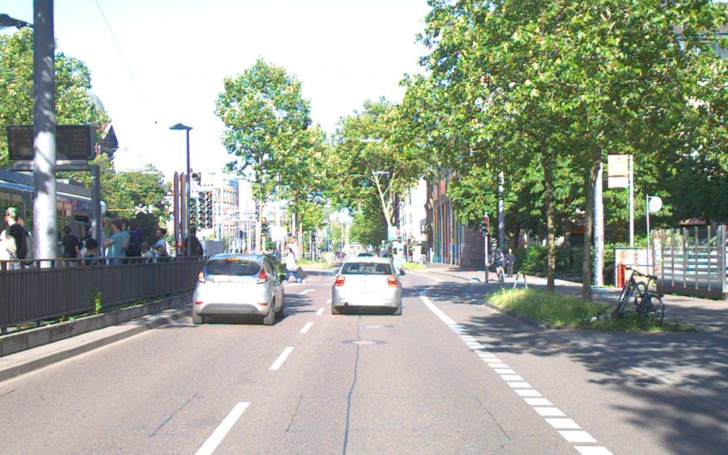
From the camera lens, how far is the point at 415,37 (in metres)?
29.8

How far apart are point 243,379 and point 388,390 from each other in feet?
6.79

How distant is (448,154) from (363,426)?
64.2 feet

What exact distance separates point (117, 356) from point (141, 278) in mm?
6602

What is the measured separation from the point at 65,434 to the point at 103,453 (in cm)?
106

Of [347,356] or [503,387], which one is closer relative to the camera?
[503,387]

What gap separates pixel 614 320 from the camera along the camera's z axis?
64.9 ft

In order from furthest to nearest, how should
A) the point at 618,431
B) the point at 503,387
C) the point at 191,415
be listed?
the point at 503,387 > the point at 191,415 > the point at 618,431

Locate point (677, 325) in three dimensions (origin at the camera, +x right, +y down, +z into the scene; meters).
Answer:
(6.18, 1.84, 19.56)

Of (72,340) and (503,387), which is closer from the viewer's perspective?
(503,387)

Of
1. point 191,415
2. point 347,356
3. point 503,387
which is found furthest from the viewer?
point 347,356

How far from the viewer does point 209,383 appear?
39.5ft

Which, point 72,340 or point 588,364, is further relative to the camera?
point 72,340

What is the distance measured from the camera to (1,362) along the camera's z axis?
1288 cm

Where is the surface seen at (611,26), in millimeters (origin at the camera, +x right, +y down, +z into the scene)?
(5954, -4580, 23973)

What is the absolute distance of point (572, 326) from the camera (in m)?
20.2

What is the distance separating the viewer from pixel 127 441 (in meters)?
8.29

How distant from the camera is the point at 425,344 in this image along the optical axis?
17556mm

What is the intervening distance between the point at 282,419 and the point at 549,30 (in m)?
18.2

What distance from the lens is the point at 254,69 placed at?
56.3 m

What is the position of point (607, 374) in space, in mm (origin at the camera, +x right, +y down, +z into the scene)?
(3253, 1868, 13234)

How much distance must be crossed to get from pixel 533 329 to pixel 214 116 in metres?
38.3

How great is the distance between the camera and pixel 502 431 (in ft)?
29.1
